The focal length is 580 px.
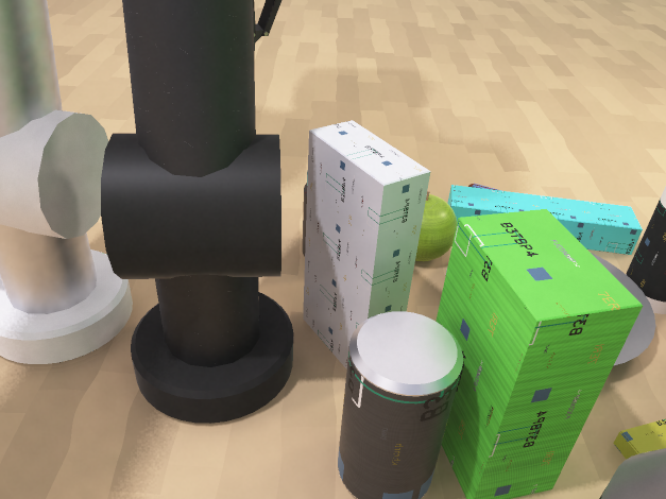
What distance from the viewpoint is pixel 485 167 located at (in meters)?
0.784

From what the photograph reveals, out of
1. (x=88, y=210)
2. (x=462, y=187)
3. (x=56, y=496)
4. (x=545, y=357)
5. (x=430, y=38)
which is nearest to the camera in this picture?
(x=545, y=357)

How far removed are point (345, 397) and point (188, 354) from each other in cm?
13.2

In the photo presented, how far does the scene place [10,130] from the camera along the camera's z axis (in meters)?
0.380

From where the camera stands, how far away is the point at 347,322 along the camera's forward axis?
0.453 metres

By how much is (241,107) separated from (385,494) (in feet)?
0.838

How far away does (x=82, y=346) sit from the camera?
46.7 centimetres

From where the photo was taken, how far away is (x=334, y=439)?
0.426 metres

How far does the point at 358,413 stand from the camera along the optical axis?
34.1 centimetres

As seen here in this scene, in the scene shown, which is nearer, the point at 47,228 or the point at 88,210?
the point at 47,228

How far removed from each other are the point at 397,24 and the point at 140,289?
1.004m

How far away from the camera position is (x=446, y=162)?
78.8cm

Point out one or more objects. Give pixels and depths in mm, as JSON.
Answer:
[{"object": "box", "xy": [526, 349], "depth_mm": 300}, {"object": "can", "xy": [396, 407], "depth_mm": 319}]

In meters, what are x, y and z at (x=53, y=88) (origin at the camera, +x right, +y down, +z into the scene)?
(-0.190, -0.109, 0.396)

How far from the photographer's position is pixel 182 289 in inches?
15.20

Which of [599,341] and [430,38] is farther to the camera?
[430,38]

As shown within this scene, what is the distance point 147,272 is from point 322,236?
0.454 feet

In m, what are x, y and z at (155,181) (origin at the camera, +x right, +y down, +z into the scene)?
(-0.104, -0.040, 0.340)
